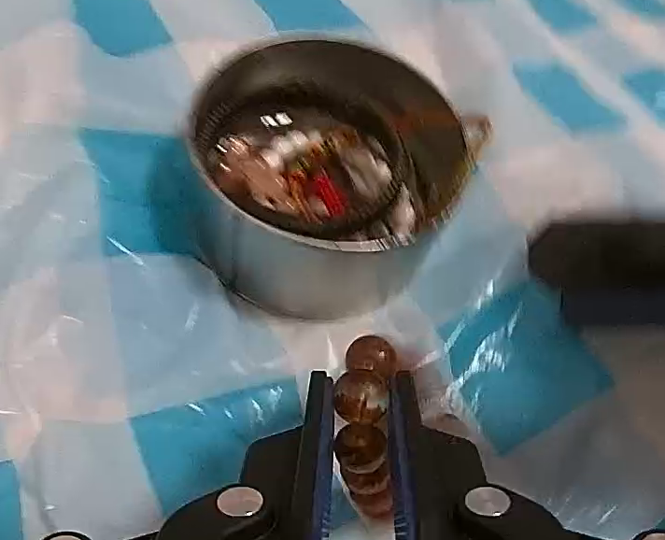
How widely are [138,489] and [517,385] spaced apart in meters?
0.137

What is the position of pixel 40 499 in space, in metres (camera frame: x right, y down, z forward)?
(-0.087, 0.069, 0.146)

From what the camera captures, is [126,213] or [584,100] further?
[584,100]

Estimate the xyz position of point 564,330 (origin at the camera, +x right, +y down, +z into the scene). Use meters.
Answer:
(0.092, 0.025, 0.216)

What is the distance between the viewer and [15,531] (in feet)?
0.451

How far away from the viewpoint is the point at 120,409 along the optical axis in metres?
0.170

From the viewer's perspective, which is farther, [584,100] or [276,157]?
[584,100]

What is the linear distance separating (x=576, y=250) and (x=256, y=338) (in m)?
0.111

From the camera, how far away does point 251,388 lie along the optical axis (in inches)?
7.34

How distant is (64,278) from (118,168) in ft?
0.153

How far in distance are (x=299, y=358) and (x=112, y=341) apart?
0.064 metres

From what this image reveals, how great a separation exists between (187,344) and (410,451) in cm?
10.9

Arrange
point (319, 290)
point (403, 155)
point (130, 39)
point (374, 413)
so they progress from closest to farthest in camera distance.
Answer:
point (374, 413) < point (319, 290) < point (403, 155) < point (130, 39)

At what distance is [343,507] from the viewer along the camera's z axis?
0.163 m

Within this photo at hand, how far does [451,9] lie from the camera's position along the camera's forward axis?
304mm

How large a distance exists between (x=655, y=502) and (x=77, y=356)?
0.685 ft

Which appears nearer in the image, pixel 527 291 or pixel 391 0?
pixel 527 291

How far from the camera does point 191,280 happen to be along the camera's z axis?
196mm

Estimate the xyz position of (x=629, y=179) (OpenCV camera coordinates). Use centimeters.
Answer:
(14.6, -4.3, 25.4)

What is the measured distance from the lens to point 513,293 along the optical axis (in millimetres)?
220

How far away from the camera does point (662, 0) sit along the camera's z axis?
441 millimetres

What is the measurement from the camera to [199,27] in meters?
0.264

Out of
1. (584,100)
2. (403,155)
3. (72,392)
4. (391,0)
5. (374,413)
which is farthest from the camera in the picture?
(391,0)
